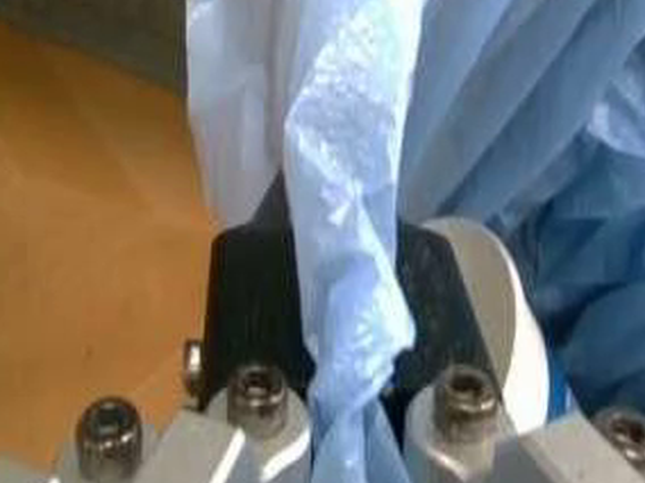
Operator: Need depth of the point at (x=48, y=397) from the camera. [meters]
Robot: 0.841
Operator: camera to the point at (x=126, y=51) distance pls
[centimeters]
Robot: 108.4
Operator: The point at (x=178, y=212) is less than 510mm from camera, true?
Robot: No
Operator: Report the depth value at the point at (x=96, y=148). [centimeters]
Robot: 102.4
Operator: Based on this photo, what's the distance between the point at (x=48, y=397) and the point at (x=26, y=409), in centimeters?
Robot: 2.7
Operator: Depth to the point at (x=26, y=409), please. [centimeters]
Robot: 82.6
